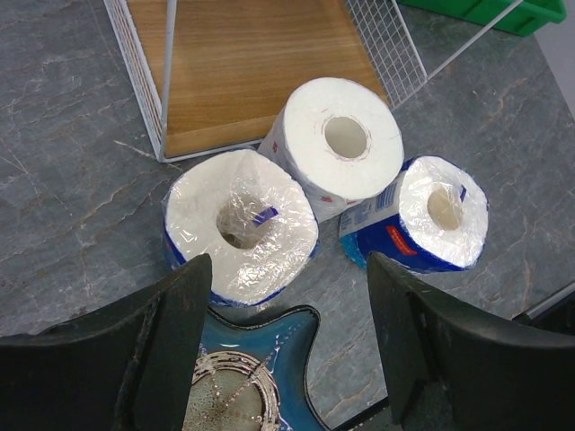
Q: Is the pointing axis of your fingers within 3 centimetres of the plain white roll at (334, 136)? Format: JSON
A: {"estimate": false}
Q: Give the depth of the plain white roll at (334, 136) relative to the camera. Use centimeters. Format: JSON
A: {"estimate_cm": 29.4}
